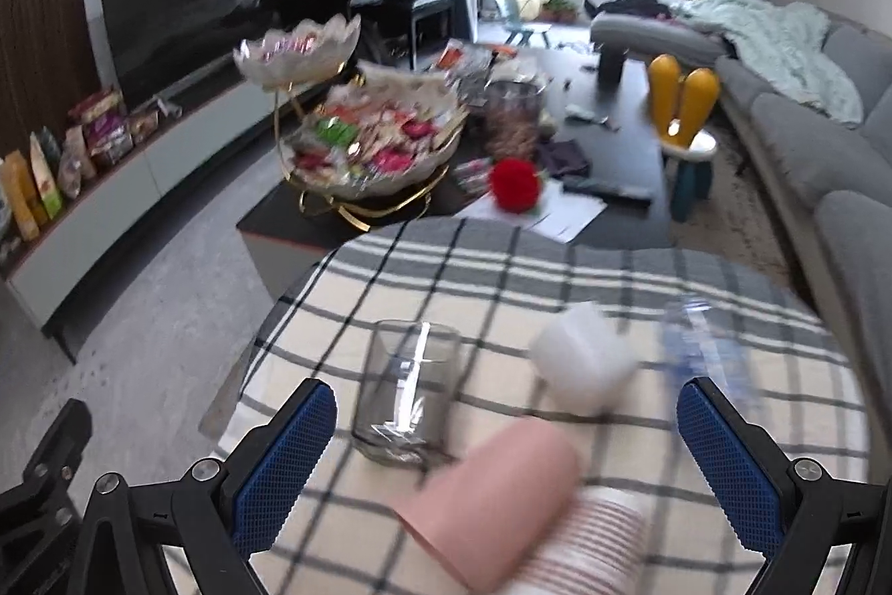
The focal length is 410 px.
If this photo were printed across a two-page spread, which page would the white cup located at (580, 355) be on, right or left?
right
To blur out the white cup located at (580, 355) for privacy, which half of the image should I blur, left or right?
right
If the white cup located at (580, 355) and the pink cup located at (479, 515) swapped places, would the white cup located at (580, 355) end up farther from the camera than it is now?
no
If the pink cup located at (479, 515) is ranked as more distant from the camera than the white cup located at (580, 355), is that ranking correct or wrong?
wrong
